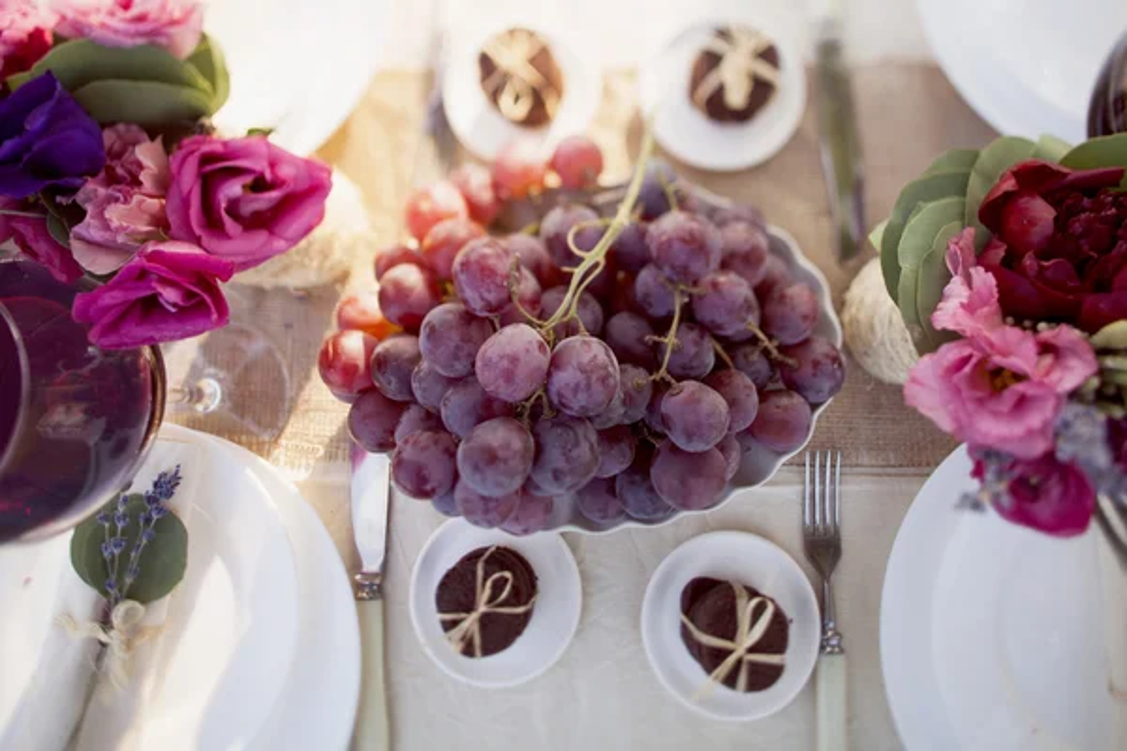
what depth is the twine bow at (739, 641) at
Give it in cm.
40.3 centimeters or so.
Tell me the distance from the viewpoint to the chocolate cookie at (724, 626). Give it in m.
I'd say 0.406 meters.
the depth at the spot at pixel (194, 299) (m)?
I'd estimate 0.318 meters.
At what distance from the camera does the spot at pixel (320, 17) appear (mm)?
Roughly 477 millimeters from the viewpoint.
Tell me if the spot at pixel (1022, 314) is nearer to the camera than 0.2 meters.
no
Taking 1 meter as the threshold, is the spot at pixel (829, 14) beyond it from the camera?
no
